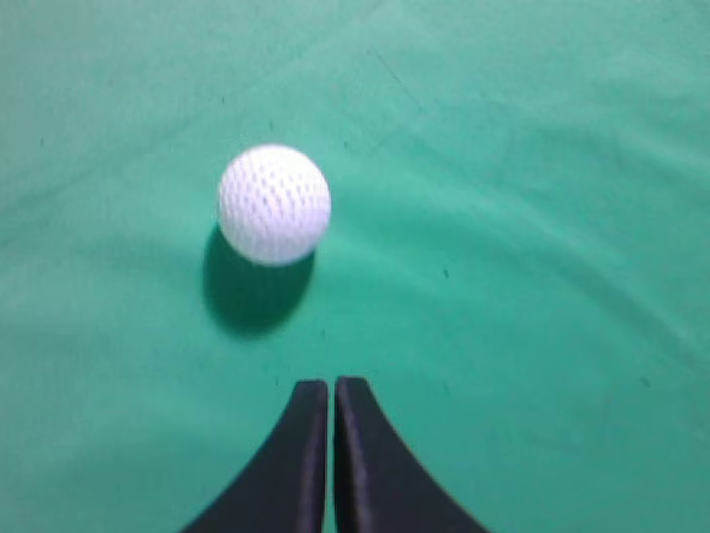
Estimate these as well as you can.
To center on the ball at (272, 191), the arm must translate left.
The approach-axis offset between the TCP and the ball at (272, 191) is 8.5 cm.
